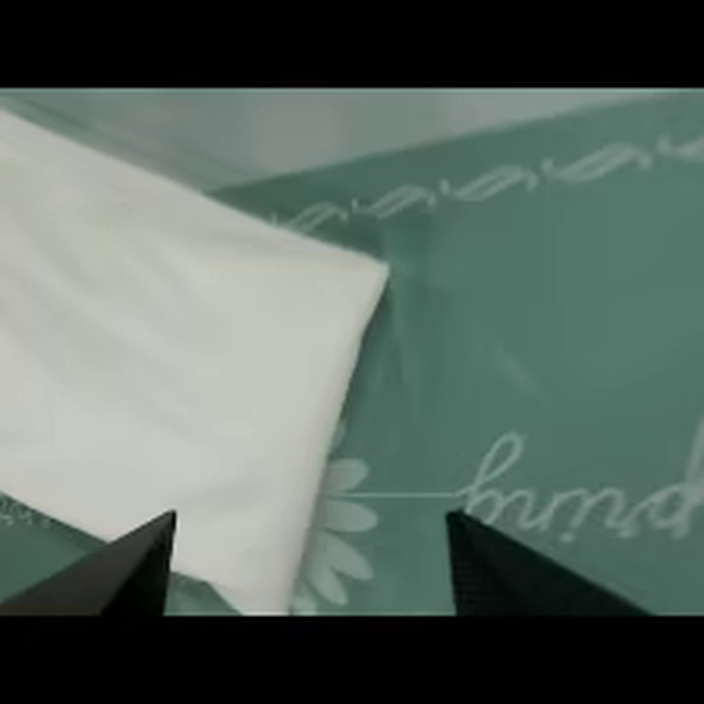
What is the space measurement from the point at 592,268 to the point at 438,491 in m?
0.108

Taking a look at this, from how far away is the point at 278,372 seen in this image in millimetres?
320

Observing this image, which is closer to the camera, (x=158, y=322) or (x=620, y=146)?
(x=620, y=146)

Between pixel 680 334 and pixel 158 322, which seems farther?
pixel 158 322

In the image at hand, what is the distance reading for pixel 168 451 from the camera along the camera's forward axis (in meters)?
0.360

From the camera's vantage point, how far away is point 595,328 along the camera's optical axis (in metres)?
0.255

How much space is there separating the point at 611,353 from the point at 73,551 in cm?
31.0

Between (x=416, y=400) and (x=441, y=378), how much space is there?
1.5cm

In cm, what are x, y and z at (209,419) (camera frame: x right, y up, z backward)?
(-4.6, -1.4, -34.4)

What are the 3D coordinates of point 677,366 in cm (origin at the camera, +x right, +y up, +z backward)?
(12.7, 0.9, -24.6)

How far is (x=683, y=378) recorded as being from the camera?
247 millimetres

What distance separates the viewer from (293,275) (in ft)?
1.002

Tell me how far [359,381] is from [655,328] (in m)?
0.115

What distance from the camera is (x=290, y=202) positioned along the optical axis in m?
0.300

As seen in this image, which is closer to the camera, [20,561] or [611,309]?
[611,309]

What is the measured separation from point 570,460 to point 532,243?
0.082 metres

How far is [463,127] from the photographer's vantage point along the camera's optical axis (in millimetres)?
262

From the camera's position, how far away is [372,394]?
0.306m

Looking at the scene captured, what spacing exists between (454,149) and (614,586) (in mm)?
175

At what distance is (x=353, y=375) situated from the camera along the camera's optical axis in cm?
30.7

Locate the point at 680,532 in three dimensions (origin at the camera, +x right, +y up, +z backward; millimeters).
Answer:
(135, -51, -260)
